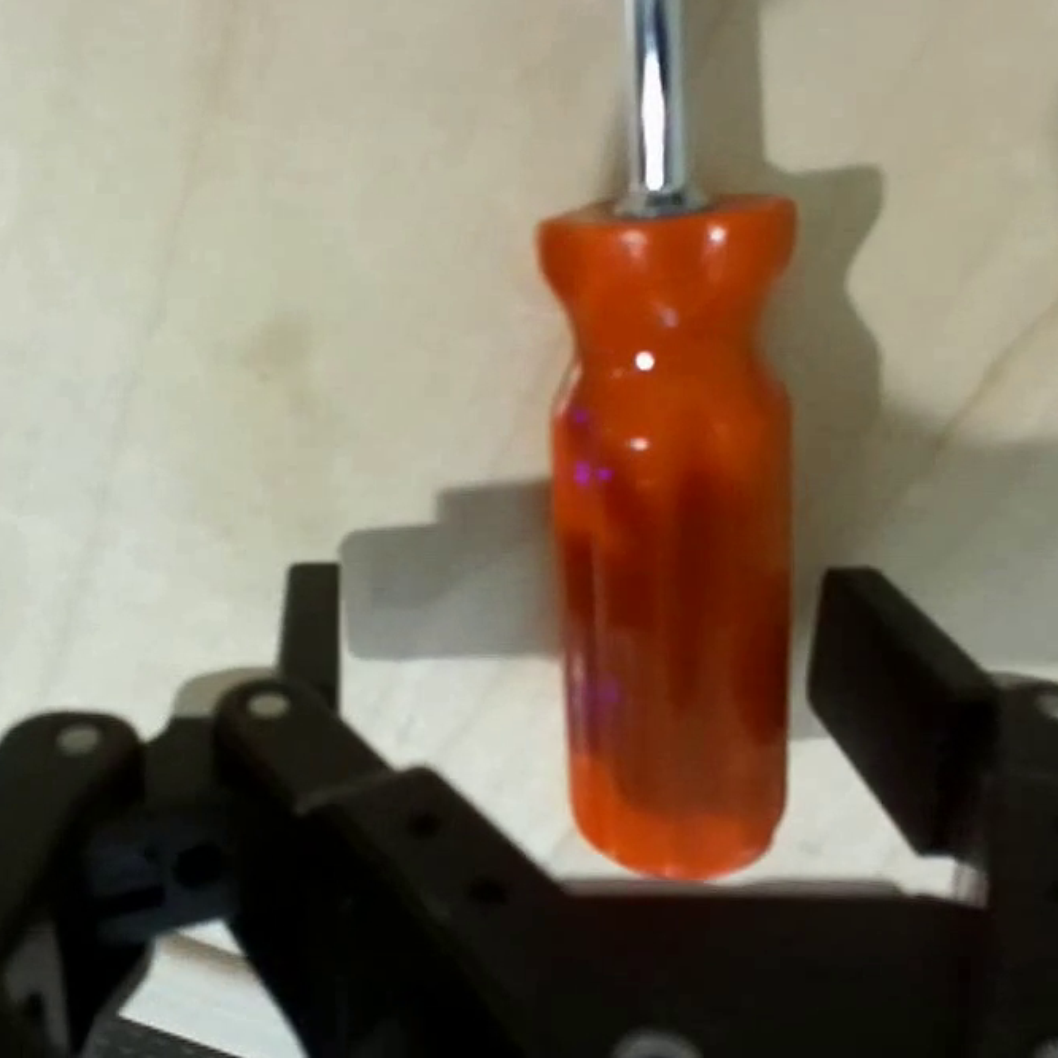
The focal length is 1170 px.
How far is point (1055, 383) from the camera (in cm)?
16.0
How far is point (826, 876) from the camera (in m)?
0.19
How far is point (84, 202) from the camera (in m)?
0.15
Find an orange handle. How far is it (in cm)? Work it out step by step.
Location: (675, 582)
Edge pixels: (560, 396), (786, 397)
Apparent size = √((786 - 560)² + (397 - 396)²) = 226 px
Actual size ≈ 2.6 cm
Distance from the camera = focal length × actual size / apparent size = 1170 × 2.6 / 226 = 13.5 cm
